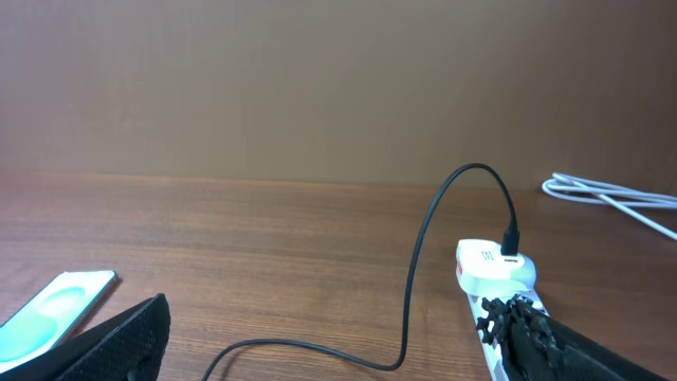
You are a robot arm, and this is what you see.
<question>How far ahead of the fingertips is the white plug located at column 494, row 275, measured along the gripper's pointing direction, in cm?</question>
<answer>approx. 18.9 cm</answer>
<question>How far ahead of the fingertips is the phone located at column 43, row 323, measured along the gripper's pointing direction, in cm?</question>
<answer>approx. 16.5 cm</answer>
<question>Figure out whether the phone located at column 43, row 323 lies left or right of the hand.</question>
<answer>left</answer>
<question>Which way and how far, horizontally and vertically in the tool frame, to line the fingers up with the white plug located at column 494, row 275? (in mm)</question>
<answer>right by 149 mm, down by 136 mm</answer>
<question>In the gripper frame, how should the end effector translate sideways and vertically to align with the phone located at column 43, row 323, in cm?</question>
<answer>left by 27.6 cm, down by 17.7 cm</answer>
